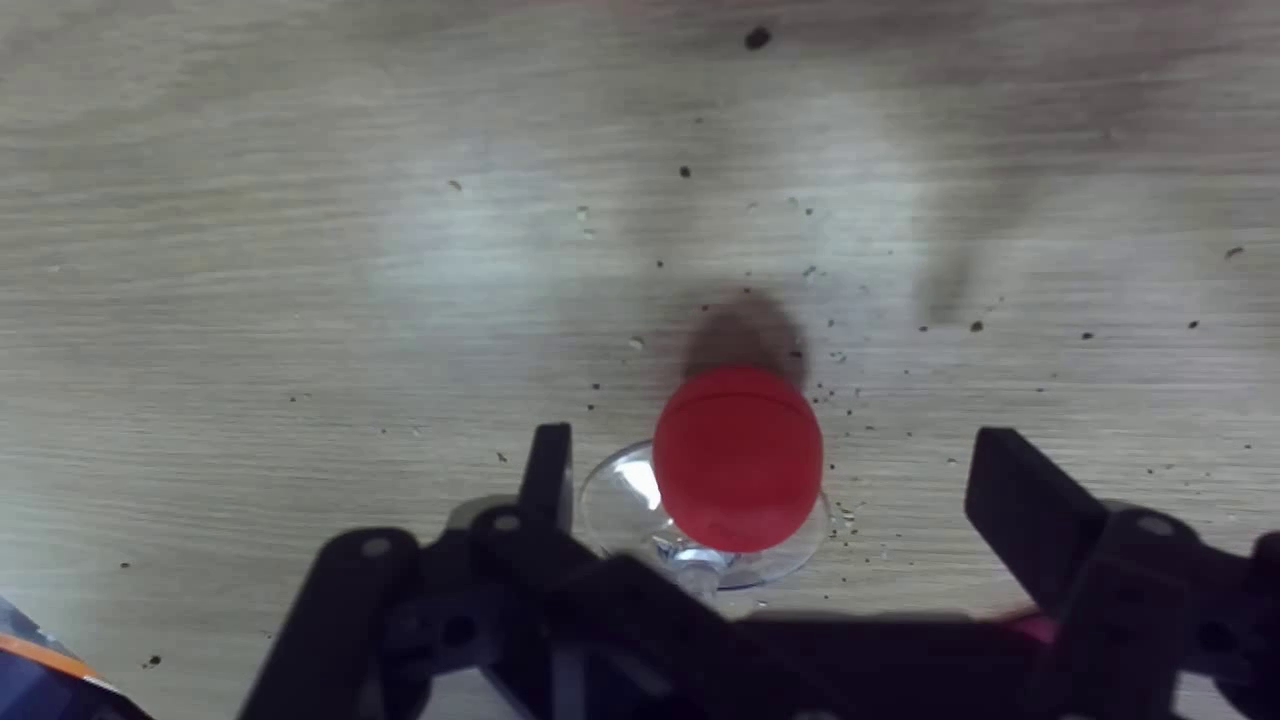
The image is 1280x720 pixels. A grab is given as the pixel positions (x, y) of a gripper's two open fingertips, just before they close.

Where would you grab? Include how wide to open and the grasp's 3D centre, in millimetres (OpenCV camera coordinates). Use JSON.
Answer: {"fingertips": [[593, 417], [889, 406]], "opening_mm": 73, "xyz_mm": [24, 12, 182]}

